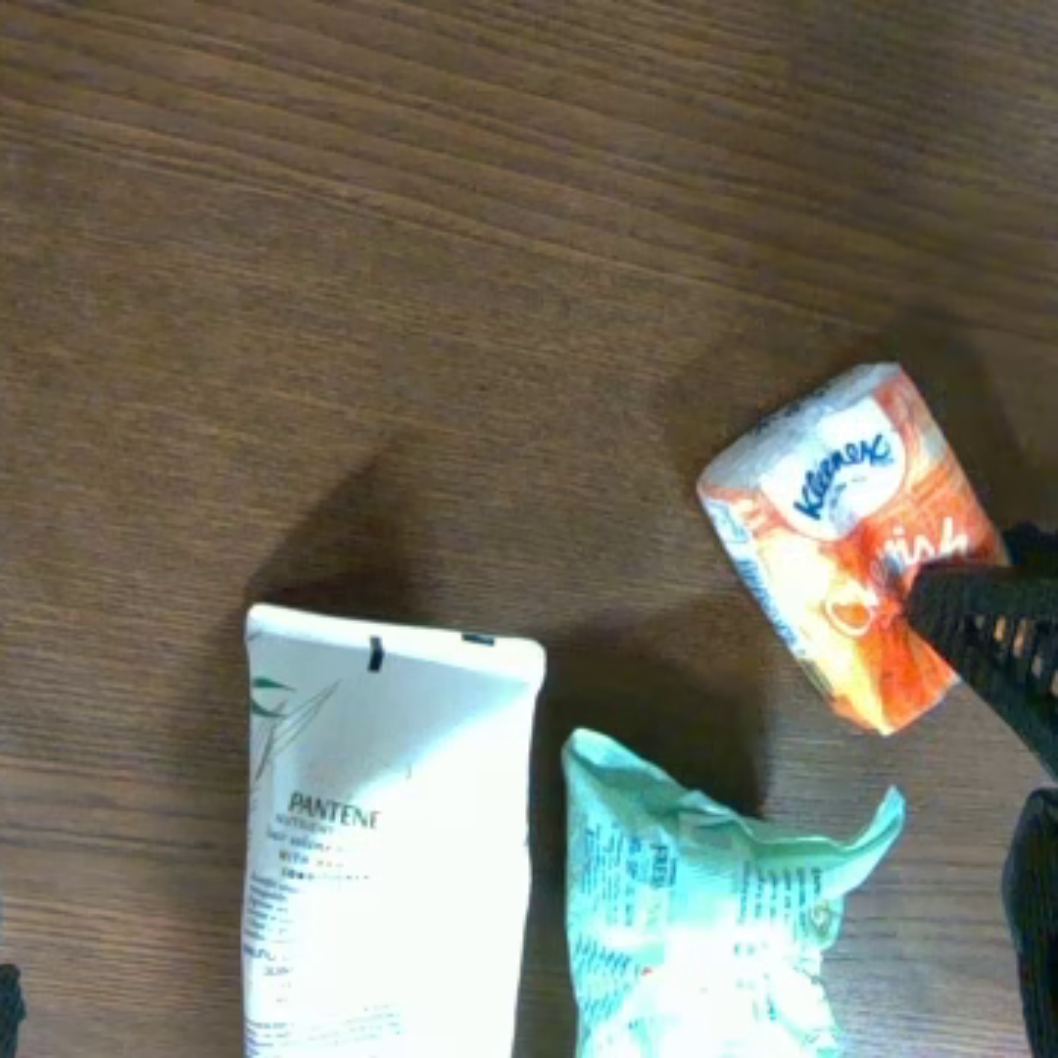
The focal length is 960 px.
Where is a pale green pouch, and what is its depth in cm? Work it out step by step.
Pixel: (706, 891)
Endpoints: (568, 893), (841, 893)
Size in the image = 841 - 568 = 273 px
True size ≈ 6.1 cm
Depth = focal length * true size / size in the image = 960 * 6.1 / 273 = 21.5 cm
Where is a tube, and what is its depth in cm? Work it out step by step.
Pixel: (389, 703)
Endpoints: (250, 831), (523, 836)
Size in the image = sqrt((523 - 250)^2 + (836 - 831)^2) = 273 px
True size ≈ 5.9 cm
Depth = focal length * true size / size in the image = 960 * 5.9 / 273 = 20.7 cm
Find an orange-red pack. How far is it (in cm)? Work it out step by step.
Pixel: (839, 501)
Endpoints: (787, 410), (946, 688)
Size in the image = sqrt((946 - 787)^2 + (688 - 410)^2) = 320 px
True size ≈ 7.8 cm
Depth = focal length * true size / size in the image = 960 * 7.8 / 320 = 23.4 cm
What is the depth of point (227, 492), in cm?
22.6
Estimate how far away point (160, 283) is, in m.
0.219
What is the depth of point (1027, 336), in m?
0.243
